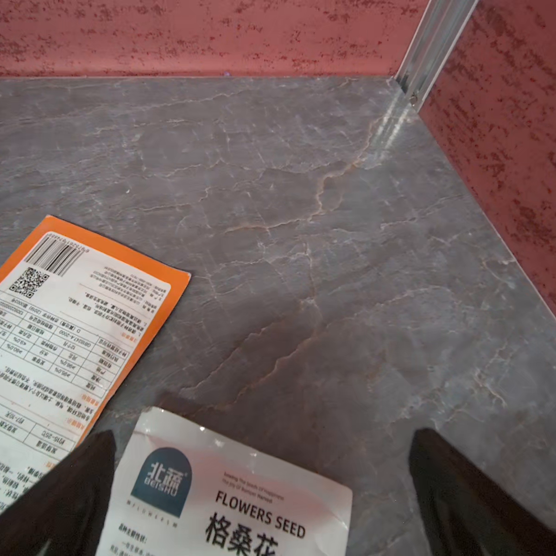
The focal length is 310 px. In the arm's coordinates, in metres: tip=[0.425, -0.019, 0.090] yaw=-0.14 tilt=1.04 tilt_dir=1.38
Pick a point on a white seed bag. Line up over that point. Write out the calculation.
White seed bag: at (203, 495)
Going straight down, the gripper lands at: (247, 466)
Gap right in the image ≈ -0.021 m
Gap up in the image ≈ -0.012 m
Image right, in the arm's axes = (cos(yaw), sin(yaw)) = (cos(-0.14), sin(-0.14)) = (0.990, -0.140)
Image up, in the arm's axes = (-sin(yaw), cos(yaw)) = (0.140, 0.990)
Move = gap right × image right + gap up × image up = -0.021 × (0.990, -0.140) + (-0.012) × (0.140, 0.990) = (-0.022, -0.009) m
Target = tip + move = (0.425, -0.019) + (-0.022, -0.009) = (0.403, -0.028) m
Length of the move = √((-0.022)² + (-0.009)²) = 0.024 m
Lined up already (within 0.02 m)? 0.024 ≥ 0.02, so no
